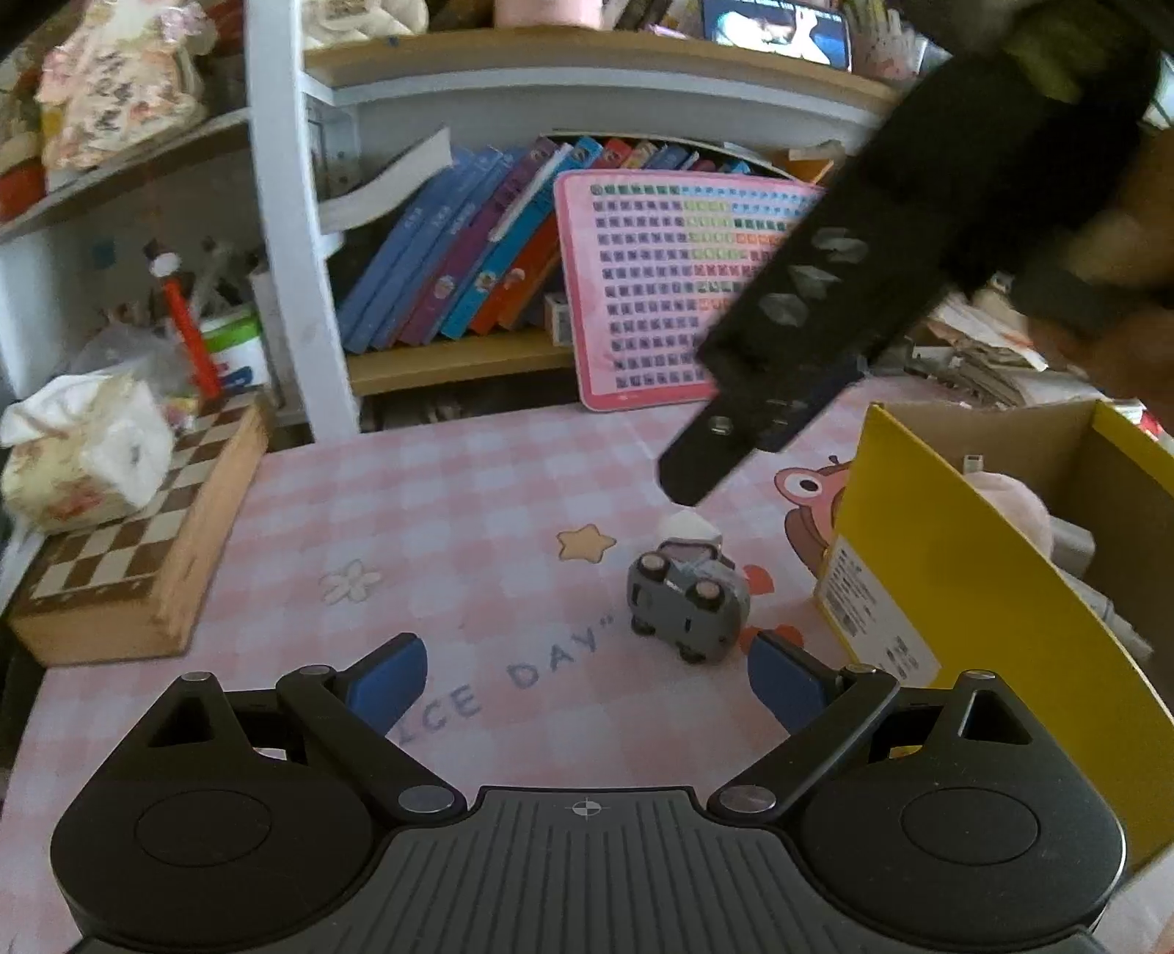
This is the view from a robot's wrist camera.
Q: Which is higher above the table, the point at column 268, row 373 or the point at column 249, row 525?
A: The point at column 268, row 373
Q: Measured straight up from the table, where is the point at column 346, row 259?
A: 14.1cm
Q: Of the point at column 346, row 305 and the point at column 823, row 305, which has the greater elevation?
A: The point at column 823, row 305
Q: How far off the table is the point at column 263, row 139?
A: 26.9cm
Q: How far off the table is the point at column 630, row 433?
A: 0.0cm
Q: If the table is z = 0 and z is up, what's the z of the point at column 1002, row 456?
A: 8.4cm
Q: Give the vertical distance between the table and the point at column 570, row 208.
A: 16.9cm
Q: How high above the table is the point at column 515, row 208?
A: 16.9cm
